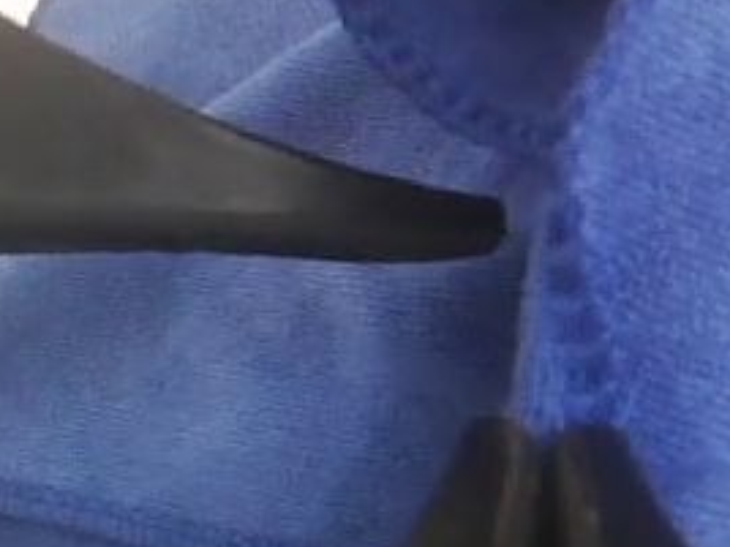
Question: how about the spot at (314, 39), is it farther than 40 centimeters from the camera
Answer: no

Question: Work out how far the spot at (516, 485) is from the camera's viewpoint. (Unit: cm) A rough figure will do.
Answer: 10

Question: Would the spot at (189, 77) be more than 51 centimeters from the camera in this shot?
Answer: no

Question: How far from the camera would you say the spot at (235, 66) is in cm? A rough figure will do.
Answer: 24

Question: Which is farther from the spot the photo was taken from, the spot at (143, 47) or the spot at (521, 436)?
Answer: spot at (143, 47)

